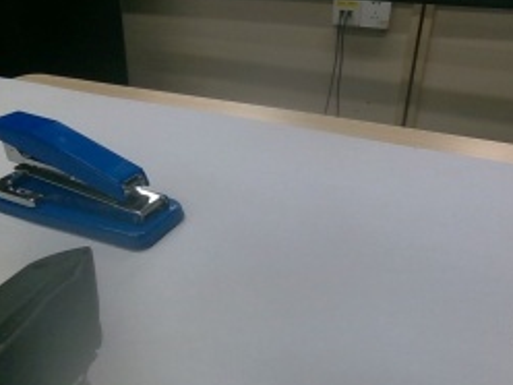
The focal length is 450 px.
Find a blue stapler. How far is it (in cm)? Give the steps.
Position in the image: (75, 189)
Edges: (70, 230), (94, 144)
Apparent size = √((94 − 70)² + (230 − 144)²) = 89 px
Real size ≈ 5.6 cm
Depth = focal length × real size ÷ apparent size = 450 × 5.6 ÷ 89 = 28.3 cm
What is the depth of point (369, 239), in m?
0.280
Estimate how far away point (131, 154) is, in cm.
38.7
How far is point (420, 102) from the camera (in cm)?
143.0
